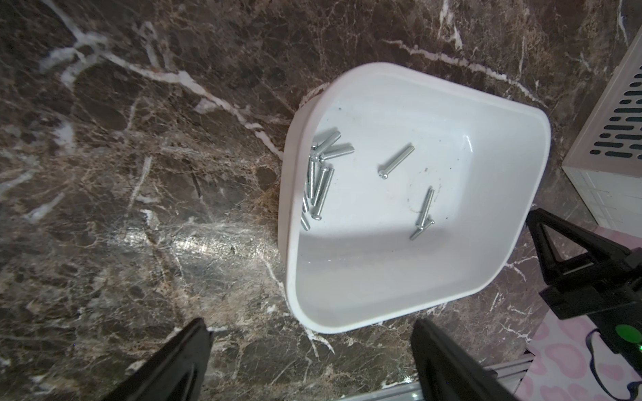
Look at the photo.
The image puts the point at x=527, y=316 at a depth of 0.53 meters.
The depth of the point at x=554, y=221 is 0.28 meters.
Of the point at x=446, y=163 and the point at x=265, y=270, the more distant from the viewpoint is the point at x=446, y=163.
